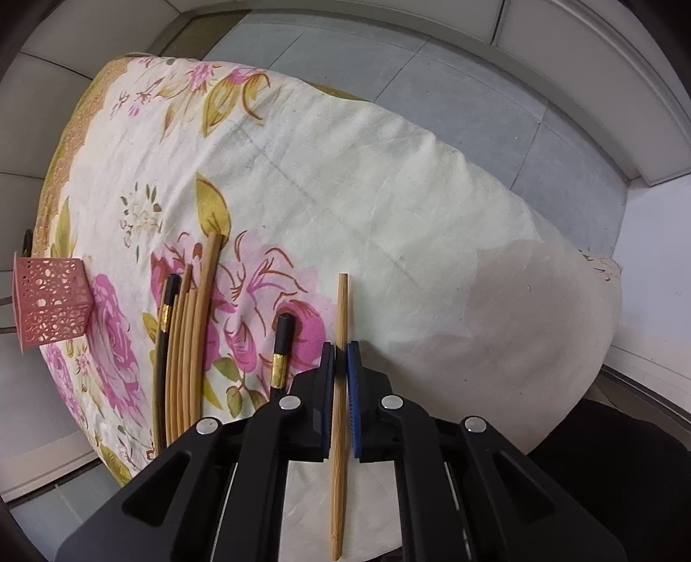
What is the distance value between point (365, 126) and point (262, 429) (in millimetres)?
138

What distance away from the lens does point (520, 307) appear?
105 millimetres

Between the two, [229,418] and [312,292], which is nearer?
[312,292]

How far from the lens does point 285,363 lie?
13.6cm

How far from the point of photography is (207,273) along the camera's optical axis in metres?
0.144

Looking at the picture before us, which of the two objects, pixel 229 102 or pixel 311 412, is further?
pixel 229 102

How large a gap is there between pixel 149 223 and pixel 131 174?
2.68 inches

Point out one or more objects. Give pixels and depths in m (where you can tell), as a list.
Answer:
- gold band (278,370)
- holder (50,303)
- tiled floor (432,78): 0.391 m

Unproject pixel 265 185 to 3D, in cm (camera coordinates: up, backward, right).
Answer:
(5.5, -13.4, -4.1)

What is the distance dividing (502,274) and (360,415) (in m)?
0.088

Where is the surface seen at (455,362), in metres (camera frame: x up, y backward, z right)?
(-0.036, -0.114, 0.054)

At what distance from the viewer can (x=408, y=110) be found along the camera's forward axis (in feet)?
1.342

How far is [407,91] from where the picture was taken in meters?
0.405

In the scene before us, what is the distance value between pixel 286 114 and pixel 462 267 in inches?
5.04

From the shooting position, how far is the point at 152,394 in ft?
0.569

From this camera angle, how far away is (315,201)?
0.420ft

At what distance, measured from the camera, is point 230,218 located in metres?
0.141

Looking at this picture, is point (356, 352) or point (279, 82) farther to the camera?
point (279, 82)
